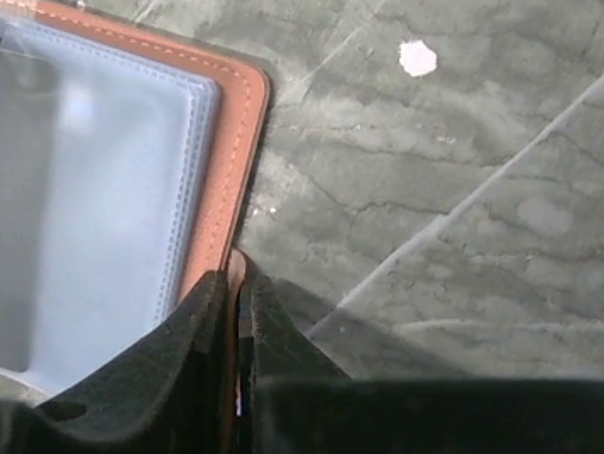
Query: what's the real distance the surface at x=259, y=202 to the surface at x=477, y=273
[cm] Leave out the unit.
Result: 5
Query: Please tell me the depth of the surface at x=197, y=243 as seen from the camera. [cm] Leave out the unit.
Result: 15
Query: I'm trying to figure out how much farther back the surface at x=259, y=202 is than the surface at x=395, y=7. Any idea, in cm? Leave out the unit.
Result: 2
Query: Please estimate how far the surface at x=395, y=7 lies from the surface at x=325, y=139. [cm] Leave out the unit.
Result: 3
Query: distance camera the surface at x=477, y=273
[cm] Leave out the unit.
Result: 14
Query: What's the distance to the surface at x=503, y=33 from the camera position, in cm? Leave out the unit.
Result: 12
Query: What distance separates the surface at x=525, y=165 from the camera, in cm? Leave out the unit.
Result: 13
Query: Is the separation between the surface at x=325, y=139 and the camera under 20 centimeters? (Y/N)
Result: Y.
